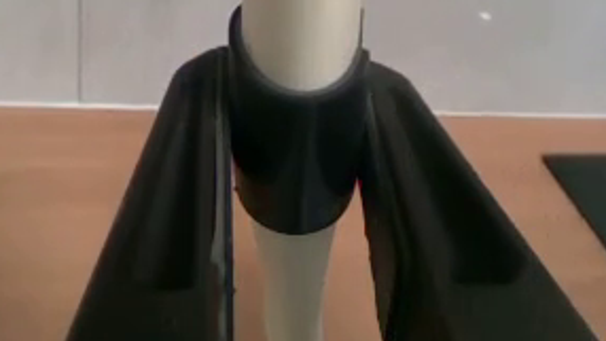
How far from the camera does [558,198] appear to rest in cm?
66.8

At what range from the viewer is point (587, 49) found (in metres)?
0.756

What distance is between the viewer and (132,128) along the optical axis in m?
0.697

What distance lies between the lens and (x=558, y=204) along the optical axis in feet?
2.170

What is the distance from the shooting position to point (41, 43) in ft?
2.149

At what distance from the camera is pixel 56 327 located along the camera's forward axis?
51.5 cm

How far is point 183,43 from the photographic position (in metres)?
0.679

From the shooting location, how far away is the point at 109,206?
0.614m
